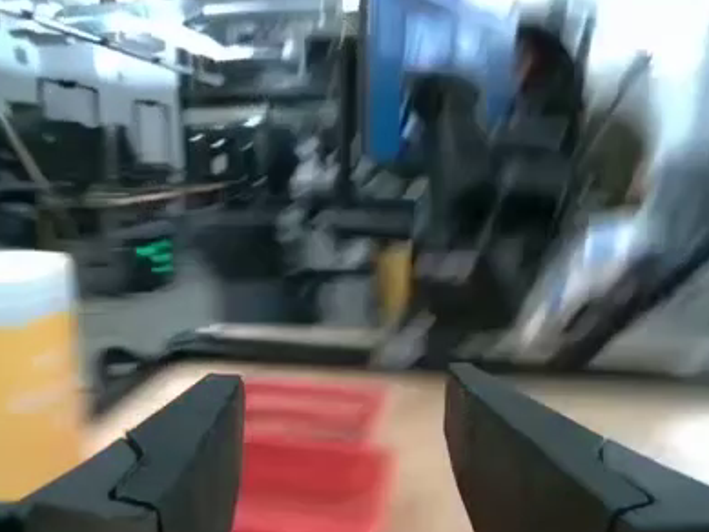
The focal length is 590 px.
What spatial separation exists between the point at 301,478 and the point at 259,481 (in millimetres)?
35

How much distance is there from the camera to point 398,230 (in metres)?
1.31

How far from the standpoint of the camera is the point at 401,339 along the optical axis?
80.7 centimetres

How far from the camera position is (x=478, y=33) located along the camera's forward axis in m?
1.42

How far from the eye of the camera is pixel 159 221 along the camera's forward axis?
5.17 metres

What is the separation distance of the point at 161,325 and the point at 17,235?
1.70m

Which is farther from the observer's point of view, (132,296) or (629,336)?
(132,296)

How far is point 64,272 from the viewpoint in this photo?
33.7cm

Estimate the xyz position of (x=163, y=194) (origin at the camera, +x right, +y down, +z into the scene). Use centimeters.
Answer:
(-173.2, -65.0, 519.4)

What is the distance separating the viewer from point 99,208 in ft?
16.09

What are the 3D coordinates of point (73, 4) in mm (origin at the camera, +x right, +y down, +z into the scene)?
(-2390, -2233, 4820)

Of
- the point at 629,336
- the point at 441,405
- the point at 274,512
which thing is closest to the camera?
the point at 274,512

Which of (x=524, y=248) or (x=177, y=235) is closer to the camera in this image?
(x=524, y=248)

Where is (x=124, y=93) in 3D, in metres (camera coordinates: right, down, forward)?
(-2.021, -1.516, 5.025)

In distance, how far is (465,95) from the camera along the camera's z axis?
718 millimetres

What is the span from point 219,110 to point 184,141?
0.42 meters

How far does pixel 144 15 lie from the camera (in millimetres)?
5005

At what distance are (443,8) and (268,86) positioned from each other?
3.94 m

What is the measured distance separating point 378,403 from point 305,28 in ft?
16.31

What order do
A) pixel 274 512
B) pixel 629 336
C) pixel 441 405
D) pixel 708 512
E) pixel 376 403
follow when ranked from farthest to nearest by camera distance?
1. pixel 629 336
2. pixel 441 405
3. pixel 376 403
4. pixel 274 512
5. pixel 708 512

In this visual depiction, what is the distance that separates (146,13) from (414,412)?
5.30 meters

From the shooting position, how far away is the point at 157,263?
16.764ft
